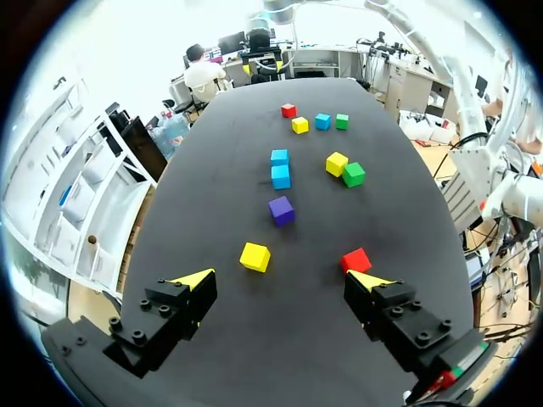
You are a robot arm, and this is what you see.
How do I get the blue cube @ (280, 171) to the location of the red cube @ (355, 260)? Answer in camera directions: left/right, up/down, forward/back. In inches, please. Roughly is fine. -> right: 4 inches; down: 5 inches; back: 4 inches
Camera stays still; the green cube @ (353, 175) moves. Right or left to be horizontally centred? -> left
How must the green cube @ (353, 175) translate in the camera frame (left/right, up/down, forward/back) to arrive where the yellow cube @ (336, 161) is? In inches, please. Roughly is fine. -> left: 1 inch; up: 1 inch; forward: 1 inch
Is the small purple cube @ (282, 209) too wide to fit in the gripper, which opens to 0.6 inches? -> yes
